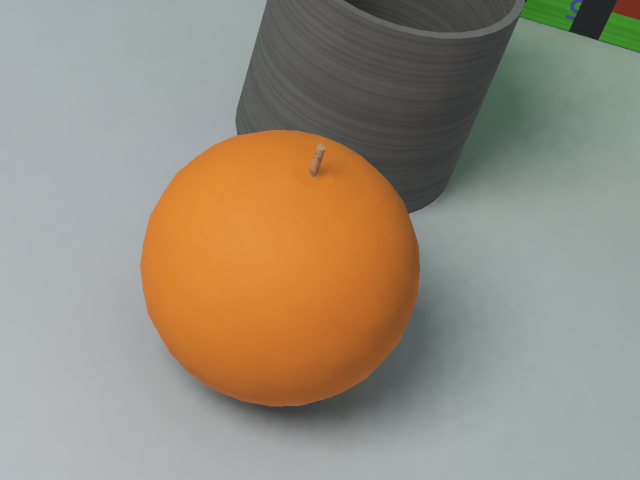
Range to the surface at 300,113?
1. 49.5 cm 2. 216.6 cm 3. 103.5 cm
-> 1.
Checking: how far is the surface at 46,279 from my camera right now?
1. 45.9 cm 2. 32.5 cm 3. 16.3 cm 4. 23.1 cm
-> 1.
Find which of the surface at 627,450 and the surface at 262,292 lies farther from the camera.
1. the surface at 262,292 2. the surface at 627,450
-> 2.
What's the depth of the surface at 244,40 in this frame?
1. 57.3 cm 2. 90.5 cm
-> 1.
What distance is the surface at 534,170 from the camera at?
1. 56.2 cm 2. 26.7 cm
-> 1.
